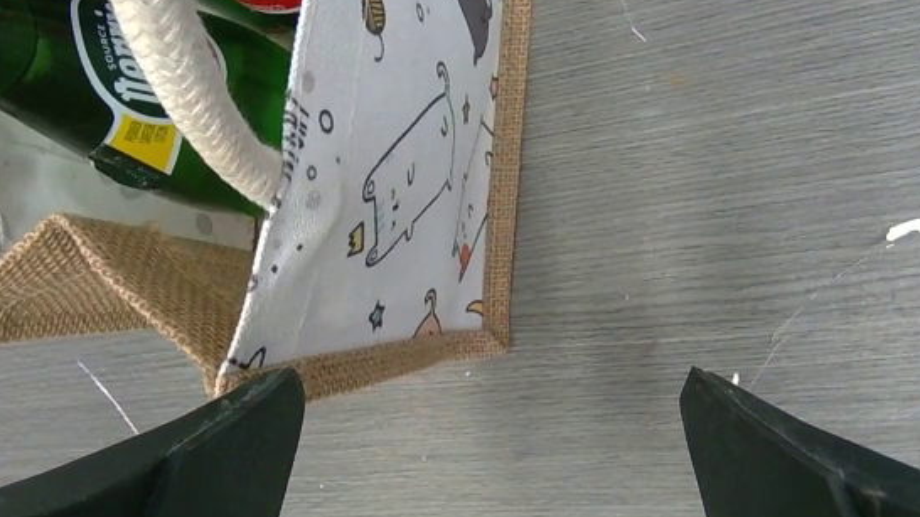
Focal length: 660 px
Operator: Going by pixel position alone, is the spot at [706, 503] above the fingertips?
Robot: No.
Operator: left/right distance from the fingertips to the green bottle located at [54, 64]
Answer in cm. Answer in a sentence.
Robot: The left-right offset of the green bottle located at [54, 64] with respect to the end effector is 12.1 cm to the left.
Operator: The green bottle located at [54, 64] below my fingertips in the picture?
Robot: No.
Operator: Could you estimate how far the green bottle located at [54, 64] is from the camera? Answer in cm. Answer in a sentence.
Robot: The green bottle located at [54, 64] is at a depth of 18.1 cm.
